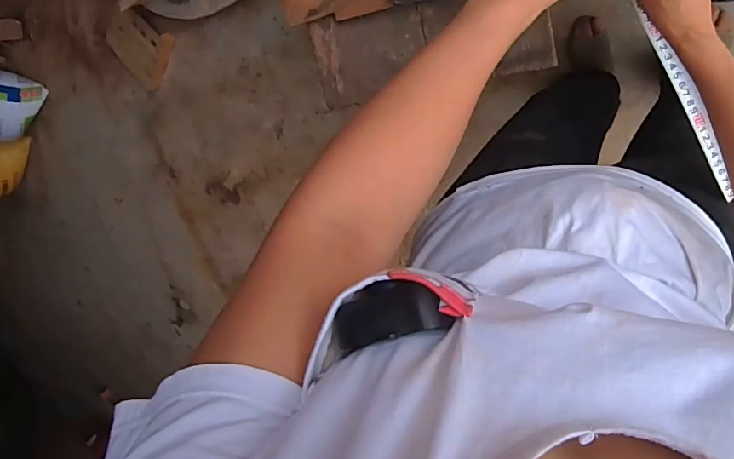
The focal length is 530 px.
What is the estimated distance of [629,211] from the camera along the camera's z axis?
33.3cm

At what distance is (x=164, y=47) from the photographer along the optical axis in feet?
5.06

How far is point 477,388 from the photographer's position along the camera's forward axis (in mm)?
176

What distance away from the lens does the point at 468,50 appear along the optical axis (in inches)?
13.10

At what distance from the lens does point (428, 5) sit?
1.816ft

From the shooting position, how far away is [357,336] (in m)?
0.21

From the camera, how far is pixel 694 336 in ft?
0.56

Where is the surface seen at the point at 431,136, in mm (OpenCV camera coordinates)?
(38, -56, 311)

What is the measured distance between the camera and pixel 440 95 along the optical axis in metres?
0.32

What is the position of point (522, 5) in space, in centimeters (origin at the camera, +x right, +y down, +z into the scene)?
(10.6, -16.1, 33.9)

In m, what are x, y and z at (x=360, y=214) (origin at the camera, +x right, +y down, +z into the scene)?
(-0.004, -0.008, 0.286)

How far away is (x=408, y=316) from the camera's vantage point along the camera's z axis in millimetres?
207

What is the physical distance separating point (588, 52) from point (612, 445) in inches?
40.47
